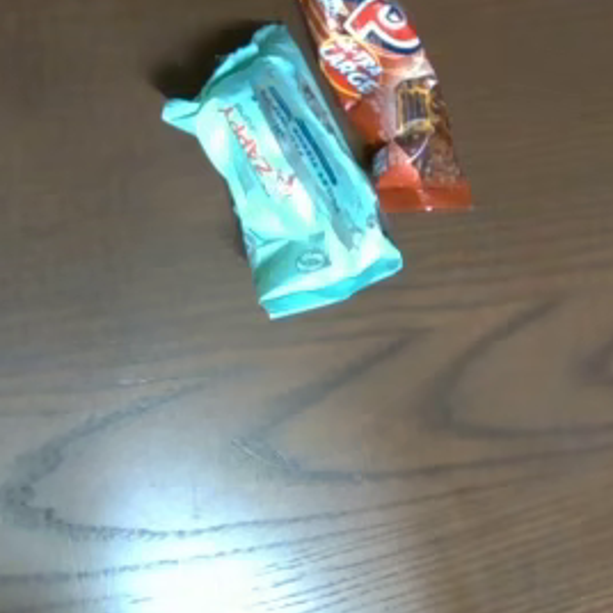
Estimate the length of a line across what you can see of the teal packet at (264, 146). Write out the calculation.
True size ≈ 11.2 cm
Edge pixels: (221, 64), (345, 298)
Size in pixels = √((345 − 221)² + (298 − 64)²) = 265 px
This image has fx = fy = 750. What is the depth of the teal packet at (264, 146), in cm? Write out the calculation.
Distance from the camera = focal length × true size ÷ size in pixels = 750 × 11.2 ÷ 265 = 31.7 cm
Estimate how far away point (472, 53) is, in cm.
37.0
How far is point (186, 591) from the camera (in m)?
0.36
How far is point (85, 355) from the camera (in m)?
0.34
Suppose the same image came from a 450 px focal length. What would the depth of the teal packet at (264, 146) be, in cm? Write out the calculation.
Distance from the camera = focal length × true size ÷ size in pixels = 450 × 11.2 ÷ 265 = 19.0 cm
